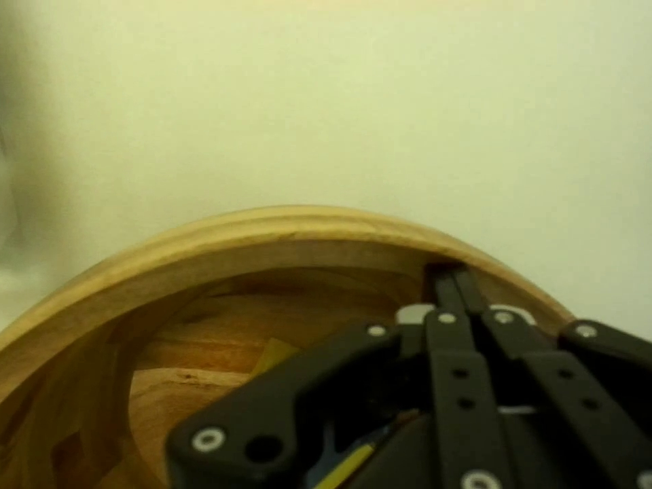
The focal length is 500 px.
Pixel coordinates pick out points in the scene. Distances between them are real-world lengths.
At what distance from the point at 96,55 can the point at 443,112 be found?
7.47 inches

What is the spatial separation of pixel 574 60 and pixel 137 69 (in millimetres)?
249

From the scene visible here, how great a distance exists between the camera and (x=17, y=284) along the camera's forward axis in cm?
29.3

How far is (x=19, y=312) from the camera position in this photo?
0.299 metres

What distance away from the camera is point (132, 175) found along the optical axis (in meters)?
0.283

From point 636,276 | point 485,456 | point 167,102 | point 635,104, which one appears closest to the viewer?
point 485,456

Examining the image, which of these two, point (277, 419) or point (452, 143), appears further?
point (452, 143)

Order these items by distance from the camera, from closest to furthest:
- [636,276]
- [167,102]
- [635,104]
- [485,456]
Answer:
[485,456] → [167,102] → [635,104] → [636,276]

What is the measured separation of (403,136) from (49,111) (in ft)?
0.628

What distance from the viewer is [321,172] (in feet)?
0.968

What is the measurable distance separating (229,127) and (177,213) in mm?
58

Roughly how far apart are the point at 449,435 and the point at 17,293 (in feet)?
0.959

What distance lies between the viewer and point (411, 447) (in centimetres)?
8.5

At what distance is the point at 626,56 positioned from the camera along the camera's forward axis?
29.5cm

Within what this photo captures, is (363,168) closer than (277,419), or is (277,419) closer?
(277,419)

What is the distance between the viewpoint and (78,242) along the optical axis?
0.291 meters

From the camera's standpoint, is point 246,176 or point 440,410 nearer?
point 440,410

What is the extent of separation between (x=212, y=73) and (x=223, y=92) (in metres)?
0.011

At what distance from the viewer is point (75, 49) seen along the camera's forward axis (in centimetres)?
26.1

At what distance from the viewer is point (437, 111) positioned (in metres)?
0.291

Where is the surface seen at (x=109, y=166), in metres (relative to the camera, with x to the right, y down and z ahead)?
(-0.118, -0.043, 0.280)

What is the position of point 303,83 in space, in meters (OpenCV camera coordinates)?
(-0.012, -0.090, 0.278)

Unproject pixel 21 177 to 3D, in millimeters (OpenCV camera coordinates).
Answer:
(-162, -36, 276)
